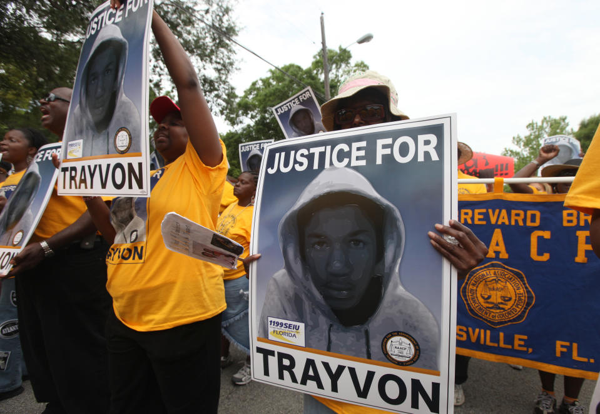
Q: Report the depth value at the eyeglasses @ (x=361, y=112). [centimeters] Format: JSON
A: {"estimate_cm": 120.5}
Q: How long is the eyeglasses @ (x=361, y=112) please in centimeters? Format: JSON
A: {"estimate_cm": 15.7}
